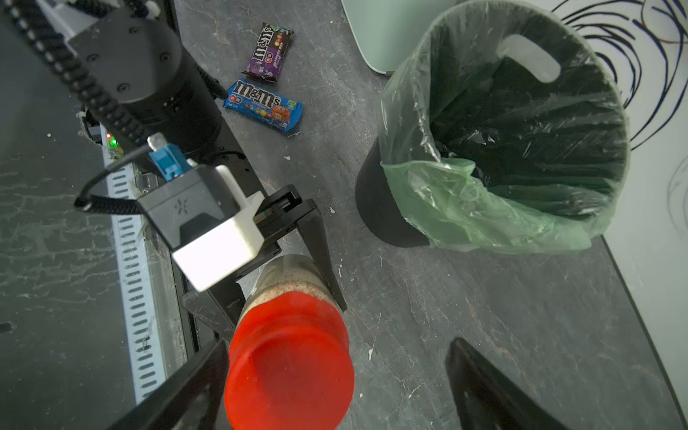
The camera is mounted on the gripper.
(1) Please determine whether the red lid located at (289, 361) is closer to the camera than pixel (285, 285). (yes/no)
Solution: Yes
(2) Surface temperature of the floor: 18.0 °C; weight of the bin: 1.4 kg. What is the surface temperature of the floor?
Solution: The surface temperature of the floor is 18.0 °C.
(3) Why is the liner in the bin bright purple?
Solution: The liner in the bin isn't purple; it is a translucent green.
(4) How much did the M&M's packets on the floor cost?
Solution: I can't tell from the photo how much the M&M's packets cost.
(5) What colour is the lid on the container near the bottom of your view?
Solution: The lid is red.
